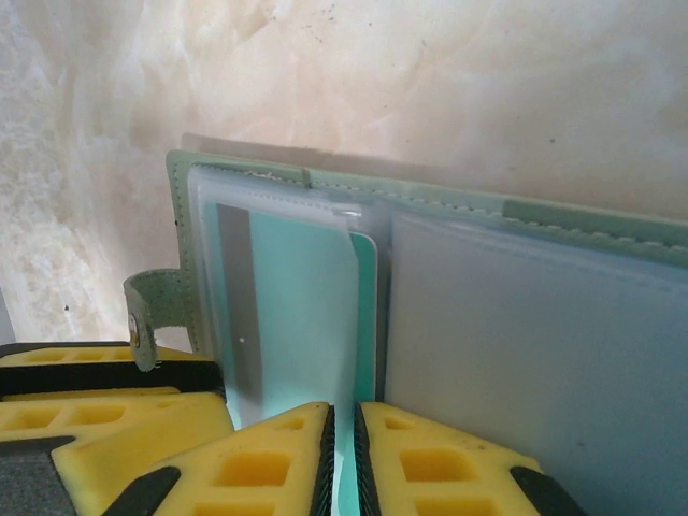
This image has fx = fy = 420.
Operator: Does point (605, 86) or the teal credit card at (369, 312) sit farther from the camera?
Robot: the teal credit card at (369, 312)
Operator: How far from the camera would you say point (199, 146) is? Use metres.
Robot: Roughly 0.126 metres.
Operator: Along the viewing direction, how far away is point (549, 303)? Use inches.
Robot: It's 2.5 inches away.
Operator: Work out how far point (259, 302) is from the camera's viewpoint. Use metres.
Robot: Point (259, 302) sits about 0.112 metres away.
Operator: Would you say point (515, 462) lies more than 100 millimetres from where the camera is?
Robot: No
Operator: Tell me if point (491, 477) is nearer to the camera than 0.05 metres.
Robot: No
